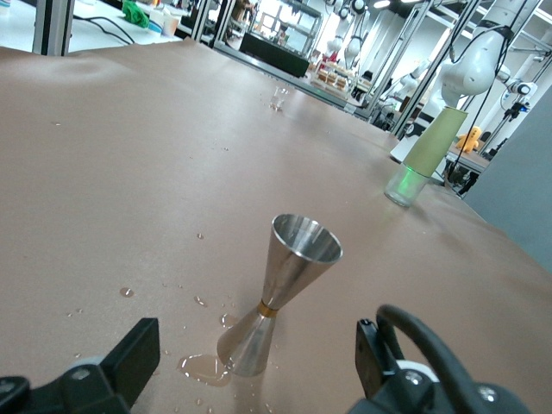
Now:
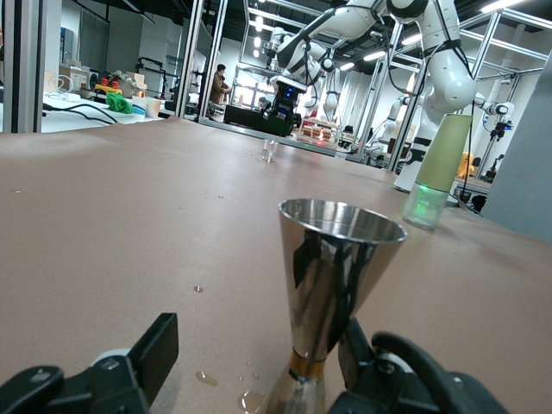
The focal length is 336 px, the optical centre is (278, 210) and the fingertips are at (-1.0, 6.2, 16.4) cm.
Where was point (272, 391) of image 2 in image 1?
[242, 319]
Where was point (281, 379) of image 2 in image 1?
[250, 313]
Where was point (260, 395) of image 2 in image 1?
[234, 318]
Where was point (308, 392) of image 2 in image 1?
[265, 323]
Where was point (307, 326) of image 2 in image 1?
[269, 288]
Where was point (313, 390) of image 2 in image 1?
[268, 323]
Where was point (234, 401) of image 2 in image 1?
[216, 318]
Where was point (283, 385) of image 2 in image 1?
[250, 317]
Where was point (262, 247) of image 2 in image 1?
[254, 205]
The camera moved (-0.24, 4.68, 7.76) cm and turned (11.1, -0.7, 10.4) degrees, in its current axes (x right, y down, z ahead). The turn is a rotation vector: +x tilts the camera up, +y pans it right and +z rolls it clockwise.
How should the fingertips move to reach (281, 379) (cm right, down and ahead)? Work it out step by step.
Match in image 1: (250, 313)
Lens distortion: small, but the parallax is too slight for a reliable depth
Depth by eye ≈ 15.9 cm
Right of the camera = (x − centre x) × depth ÷ focal length = (281 − 278) × 15.9 ÷ 336 = 0.1 cm
Down from the camera = (y − centre y) × depth ÷ focal length = (379 − 210) × 15.9 ÷ 336 = 8.0 cm
From the fingertips = (right, down, depth) − fingertips = (0.1, 8.0, 15.9) − (-1.0, 6.2, 16.4) = (1.1, 1.8, -0.5) cm
Between the fingers? no
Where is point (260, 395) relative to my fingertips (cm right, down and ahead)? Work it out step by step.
Match in image 1: (234, 318)
Lens distortion: small
Corrected for the turn = (234, 318) rotated by (-11.1, 0.7, -10.4) degrees = (263, 402)
Disparity in y = 402 − 395 = 7 px, too small to triangulate
Depth by eye ≈ 18.5 cm
Right of the camera = (x − centre x) × depth ÷ focal length = (260 − 278) × 18.5 ÷ 336 = -1.0 cm
Down from the camera = (y − centre y) × depth ÷ focal length = (395 − 210) × 18.5 ÷ 336 = 10.2 cm
From the fingertips = (right, down, depth) − fingertips = (-1.0, 10.2, 18.5) − (-1.0, 6.2, 16.4) = (0.0, 4.0, 2.1) cm
Between the fingers? no
